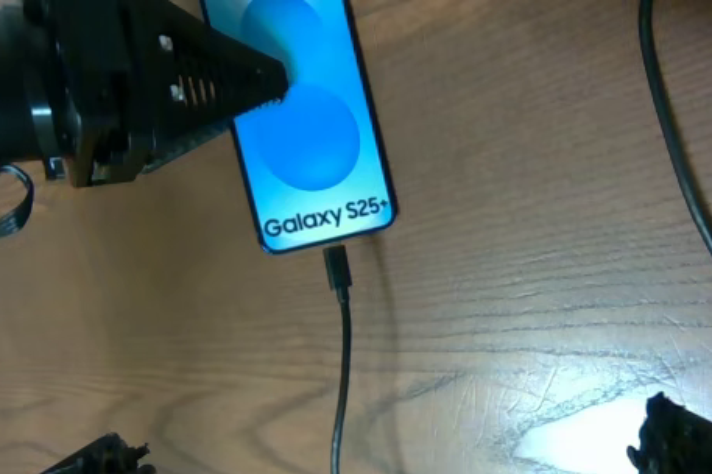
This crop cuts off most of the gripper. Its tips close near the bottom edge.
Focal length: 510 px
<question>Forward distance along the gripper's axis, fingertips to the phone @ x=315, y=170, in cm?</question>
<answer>19.3 cm</answer>
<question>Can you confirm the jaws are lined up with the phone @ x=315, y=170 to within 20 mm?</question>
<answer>No</answer>
